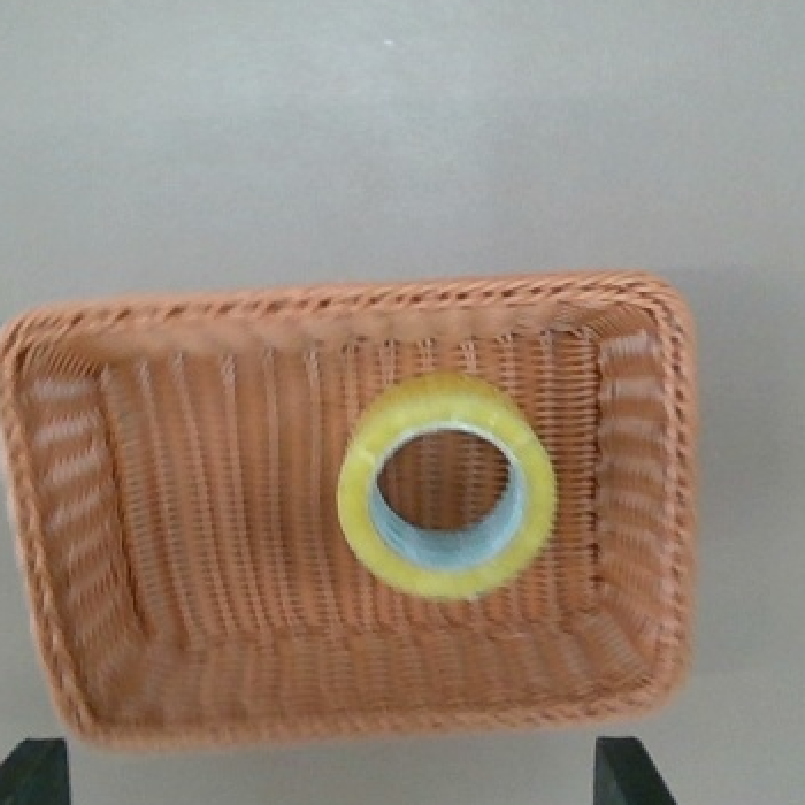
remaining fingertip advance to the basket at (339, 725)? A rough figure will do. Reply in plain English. Looking down the gripper's axis, the fingertips are behind the basket at (339, 725) by 30 centimetres.
